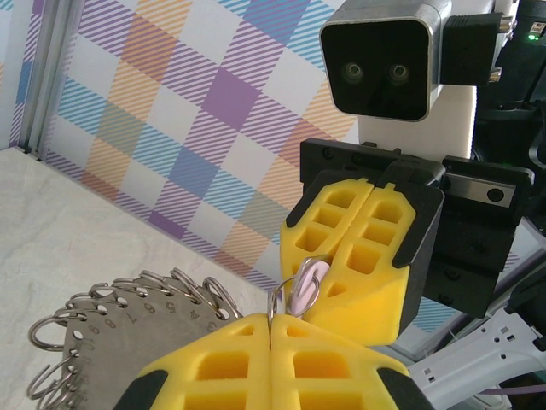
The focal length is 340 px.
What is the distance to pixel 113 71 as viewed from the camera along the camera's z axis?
0.645 metres

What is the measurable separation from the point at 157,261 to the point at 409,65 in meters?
0.595

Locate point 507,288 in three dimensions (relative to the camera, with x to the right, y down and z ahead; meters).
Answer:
(0.502, 0.172, 0.696)

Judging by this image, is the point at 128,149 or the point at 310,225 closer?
the point at 310,225

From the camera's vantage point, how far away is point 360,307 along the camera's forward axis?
106mm

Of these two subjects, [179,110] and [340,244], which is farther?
[179,110]

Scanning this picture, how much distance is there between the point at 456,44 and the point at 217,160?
1.972ft

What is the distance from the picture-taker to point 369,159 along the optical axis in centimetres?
15.4

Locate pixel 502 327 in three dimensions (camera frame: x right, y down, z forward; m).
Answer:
(0.282, 0.146, 0.400)

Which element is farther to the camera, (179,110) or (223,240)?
(223,240)

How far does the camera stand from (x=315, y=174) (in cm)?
17.4

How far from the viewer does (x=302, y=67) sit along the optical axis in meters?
0.590

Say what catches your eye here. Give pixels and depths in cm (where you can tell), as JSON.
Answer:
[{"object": "grey numbered plate", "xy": [112, 342]}, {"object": "key", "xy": [306, 286], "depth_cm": 10.5}]

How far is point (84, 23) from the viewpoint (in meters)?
0.614

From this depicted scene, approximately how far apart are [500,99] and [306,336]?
183 millimetres

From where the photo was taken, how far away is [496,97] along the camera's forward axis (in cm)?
18.2

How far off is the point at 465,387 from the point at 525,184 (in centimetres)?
37.8

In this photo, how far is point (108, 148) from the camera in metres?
0.717
